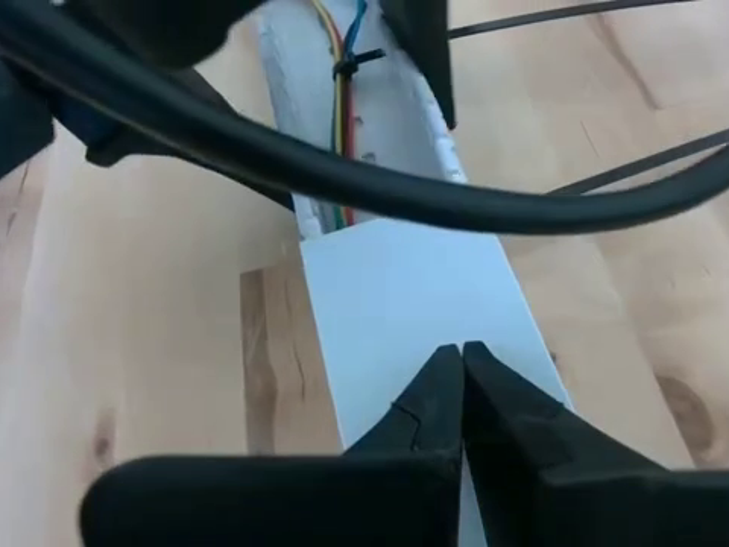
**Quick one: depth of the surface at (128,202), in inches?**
7.3 inches.

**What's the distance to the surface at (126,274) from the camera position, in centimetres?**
17.3 centimetres.

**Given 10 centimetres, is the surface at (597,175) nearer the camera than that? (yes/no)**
No.

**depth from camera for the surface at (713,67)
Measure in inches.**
6.2 inches.

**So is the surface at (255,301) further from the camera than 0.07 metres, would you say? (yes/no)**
Yes.

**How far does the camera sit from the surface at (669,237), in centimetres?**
13.9 centimetres.

